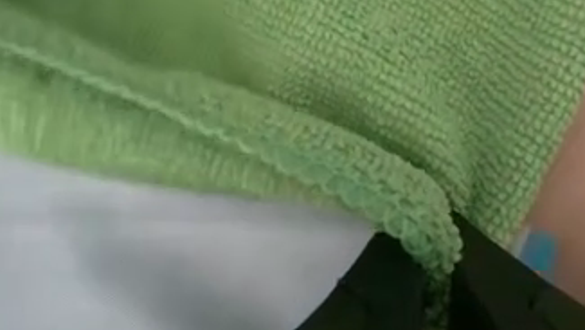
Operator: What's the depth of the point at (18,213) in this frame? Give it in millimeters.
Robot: Roughly 127 mm from the viewpoint.
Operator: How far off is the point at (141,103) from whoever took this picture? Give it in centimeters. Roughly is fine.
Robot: 11 cm, roughly.
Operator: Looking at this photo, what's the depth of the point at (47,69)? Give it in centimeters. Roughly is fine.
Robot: 11 cm.
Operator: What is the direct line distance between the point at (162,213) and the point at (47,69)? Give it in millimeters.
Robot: About 34 mm apart.
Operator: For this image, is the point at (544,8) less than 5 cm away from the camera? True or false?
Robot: False
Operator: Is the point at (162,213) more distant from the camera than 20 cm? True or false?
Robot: False
